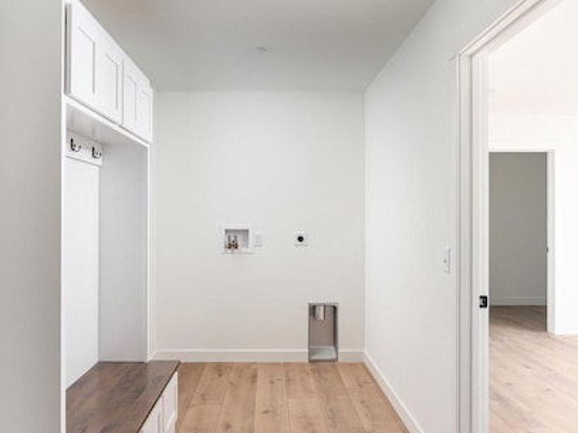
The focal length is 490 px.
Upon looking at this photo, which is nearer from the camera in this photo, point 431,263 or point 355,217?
point 431,263

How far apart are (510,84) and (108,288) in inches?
157

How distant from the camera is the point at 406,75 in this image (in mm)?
3337

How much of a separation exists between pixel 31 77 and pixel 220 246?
2987 mm

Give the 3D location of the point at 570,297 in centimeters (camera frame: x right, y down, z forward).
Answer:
(337, 98, 585)

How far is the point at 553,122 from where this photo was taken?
5.98 metres

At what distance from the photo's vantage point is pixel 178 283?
15.4 feet

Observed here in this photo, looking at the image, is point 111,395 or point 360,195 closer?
point 111,395

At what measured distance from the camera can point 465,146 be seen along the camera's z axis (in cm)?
235

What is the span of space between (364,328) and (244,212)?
5.25 ft

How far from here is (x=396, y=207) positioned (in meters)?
3.58

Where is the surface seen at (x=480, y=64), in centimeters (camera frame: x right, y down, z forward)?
(90, -71, 237)

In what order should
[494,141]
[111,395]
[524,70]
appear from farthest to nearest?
1. [494,141]
2. [524,70]
3. [111,395]

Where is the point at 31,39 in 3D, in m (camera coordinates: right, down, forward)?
(-0.93, -0.64, 1.84)

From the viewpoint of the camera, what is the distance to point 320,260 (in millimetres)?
4722

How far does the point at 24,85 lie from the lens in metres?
1.84

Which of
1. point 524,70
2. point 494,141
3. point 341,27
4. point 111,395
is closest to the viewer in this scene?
point 111,395

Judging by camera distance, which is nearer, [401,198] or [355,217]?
[401,198]

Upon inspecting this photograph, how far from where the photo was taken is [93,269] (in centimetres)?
295

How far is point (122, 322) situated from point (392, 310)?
191cm

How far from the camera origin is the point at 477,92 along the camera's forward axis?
7.75 feet

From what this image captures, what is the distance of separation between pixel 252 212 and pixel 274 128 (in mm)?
826

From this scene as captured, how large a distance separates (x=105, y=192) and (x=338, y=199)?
2.34 metres
